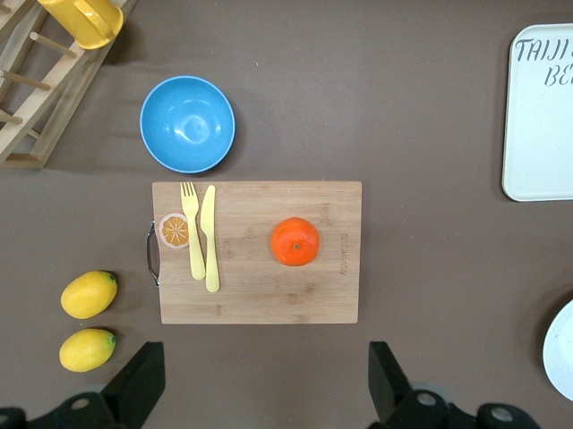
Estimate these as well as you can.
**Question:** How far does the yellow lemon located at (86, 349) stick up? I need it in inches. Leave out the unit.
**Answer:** 2.2

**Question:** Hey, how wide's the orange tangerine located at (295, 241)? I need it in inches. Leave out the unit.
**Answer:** 2.8

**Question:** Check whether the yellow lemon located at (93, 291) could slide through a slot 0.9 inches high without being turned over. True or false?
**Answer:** false

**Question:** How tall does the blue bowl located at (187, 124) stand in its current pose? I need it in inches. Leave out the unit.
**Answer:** 2.0

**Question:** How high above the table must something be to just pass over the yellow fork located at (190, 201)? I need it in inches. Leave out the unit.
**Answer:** 0.8

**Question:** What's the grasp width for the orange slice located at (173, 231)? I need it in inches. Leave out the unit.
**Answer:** 1.8

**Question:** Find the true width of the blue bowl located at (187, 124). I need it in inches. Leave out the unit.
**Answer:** 5.2

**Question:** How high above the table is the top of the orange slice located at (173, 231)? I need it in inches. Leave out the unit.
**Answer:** 0.7

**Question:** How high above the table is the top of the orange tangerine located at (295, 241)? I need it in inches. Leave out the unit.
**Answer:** 2.8

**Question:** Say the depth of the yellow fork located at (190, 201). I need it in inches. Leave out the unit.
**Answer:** 21.3

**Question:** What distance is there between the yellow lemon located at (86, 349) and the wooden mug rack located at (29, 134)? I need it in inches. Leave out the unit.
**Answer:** 13.5

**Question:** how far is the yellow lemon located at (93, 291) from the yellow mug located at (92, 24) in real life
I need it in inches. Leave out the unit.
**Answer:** 14.7

